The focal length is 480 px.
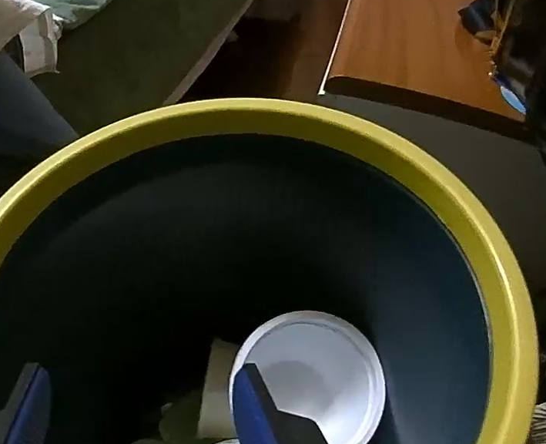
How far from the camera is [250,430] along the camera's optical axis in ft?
0.332

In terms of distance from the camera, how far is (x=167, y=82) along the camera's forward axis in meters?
1.035

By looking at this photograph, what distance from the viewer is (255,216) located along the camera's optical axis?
0.857 feet

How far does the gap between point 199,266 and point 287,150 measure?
0.087 metres

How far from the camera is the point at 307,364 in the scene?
0.283 meters

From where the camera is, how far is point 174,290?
27.7 cm

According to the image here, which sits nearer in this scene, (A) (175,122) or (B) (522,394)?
(B) (522,394)

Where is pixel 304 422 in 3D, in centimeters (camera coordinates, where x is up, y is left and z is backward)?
(-4.2, -0.9, -9.6)

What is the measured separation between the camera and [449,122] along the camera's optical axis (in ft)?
1.594

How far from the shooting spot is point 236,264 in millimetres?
278

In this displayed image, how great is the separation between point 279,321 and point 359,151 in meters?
0.106

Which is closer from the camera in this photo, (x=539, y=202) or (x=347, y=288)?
(x=347, y=288)

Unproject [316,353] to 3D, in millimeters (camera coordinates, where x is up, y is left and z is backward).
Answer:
(-78, -28, -281)

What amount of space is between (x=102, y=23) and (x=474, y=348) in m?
0.811

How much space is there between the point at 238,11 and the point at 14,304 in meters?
1.384

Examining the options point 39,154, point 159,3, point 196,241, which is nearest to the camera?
point 196,241

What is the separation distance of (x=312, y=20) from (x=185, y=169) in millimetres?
1929

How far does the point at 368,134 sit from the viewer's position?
0.730 feet

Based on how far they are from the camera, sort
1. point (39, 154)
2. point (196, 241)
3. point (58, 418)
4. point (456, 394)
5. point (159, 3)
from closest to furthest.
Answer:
point (456, 394)
point (58, 418)
point (196, 241)
point (39, 154)
point (159, 3)

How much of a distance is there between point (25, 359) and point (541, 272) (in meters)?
0.604

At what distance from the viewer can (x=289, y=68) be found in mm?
1666

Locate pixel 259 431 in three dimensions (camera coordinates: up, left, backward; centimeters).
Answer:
(-4.5, 0.1, -9.5)

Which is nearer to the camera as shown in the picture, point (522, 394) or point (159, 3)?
point (522, 394)
